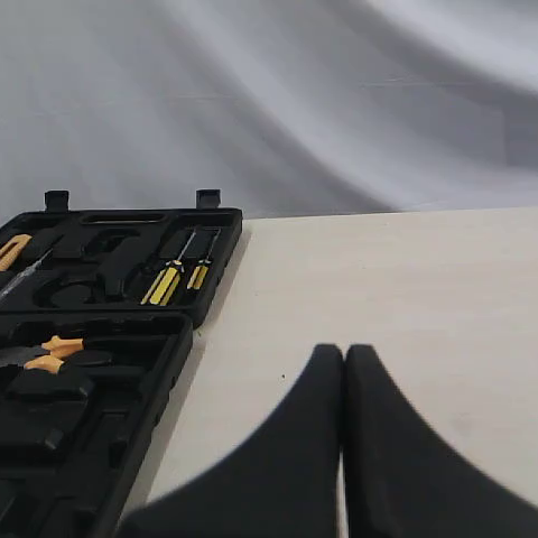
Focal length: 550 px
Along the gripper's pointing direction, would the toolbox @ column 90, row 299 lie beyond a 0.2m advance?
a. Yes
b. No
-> a.
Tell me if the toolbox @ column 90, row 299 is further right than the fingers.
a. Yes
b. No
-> b.
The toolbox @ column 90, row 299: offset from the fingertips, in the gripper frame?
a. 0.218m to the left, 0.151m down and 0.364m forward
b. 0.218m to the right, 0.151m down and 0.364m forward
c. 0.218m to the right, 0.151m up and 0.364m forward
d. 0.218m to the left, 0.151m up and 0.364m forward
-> a.
